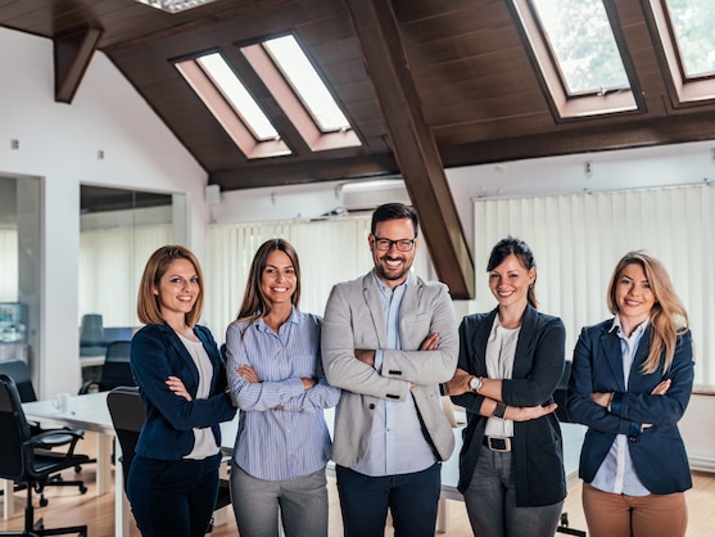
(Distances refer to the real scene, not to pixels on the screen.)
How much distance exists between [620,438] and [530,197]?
4.22 m

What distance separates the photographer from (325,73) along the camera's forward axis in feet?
22.5

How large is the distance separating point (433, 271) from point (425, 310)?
4773 millimetres

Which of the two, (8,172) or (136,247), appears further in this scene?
(136,247)

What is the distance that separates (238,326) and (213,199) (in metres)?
6.30

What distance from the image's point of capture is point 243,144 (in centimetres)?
826

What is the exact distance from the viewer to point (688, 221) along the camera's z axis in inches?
228

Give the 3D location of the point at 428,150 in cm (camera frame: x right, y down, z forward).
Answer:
(58, -96, 638)

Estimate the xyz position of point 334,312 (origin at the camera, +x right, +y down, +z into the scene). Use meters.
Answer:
(-0.07, 0.14, 2.53)

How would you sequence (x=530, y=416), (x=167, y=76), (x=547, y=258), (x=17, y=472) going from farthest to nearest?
(x=167, y=76)
(x=547, y=258)
(x=17, y=472)
(x=530, y=416)

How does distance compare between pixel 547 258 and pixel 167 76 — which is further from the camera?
pixel 167 76

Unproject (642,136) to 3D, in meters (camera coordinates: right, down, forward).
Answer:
(2.21, -1.02, 6.03)

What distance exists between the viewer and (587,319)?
6.26m

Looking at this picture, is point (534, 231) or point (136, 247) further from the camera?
point (136, 247)

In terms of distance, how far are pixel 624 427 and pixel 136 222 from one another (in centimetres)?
657

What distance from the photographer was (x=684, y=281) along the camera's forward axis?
5834 mm

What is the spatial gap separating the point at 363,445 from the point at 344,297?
0.47 m

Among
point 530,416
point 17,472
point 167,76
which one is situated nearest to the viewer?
point 530,416

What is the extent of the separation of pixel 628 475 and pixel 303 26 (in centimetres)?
500

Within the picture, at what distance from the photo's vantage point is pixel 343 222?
7.82m

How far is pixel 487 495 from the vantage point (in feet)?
8.06

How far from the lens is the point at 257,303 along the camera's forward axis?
264 centimetres

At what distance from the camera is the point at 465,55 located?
20.1 feet
